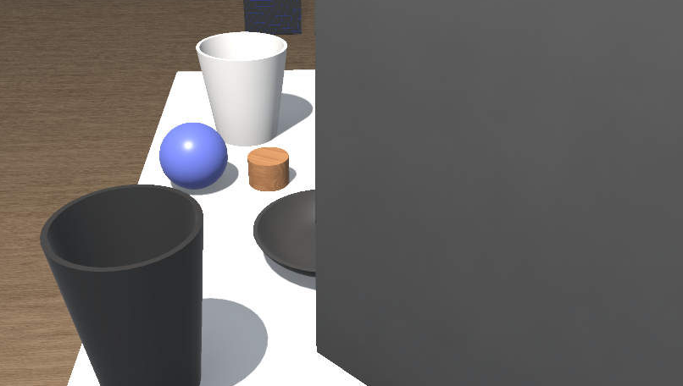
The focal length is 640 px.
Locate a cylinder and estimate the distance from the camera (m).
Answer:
[268, 168], 0.540 m

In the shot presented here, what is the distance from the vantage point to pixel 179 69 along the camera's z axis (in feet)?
8.946

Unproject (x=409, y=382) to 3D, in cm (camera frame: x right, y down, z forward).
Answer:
(3.6, 10.0, 34.1)

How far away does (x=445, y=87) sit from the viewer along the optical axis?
25.4cm

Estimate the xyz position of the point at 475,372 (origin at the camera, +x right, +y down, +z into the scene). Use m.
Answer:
(0.064, 0.085, 0.305)

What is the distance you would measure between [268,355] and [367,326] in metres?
0.076

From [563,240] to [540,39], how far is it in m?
0.077

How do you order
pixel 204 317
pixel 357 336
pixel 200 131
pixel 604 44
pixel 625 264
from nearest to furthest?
pixel 604 44
pixel 625 264
pixel 357 336
pixel 204 317
pixel 200 131

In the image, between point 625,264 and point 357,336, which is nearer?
point 625,264

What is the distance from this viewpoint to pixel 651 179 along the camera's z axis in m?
0.213

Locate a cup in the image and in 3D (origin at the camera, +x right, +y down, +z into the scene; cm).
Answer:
(244,85), at (-8.8, -9.8, 58.1)

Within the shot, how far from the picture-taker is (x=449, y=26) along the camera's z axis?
0.242 metres

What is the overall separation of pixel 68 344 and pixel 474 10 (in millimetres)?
1325

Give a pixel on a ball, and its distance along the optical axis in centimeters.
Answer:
(193, 156), 51.7 centimeters

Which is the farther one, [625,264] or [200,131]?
[200,131]

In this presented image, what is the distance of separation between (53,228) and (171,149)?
21.3 centimetres

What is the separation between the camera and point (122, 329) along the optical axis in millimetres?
302

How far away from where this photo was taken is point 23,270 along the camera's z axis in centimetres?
155.0

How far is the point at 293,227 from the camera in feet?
1.624

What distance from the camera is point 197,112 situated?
27.19 inches
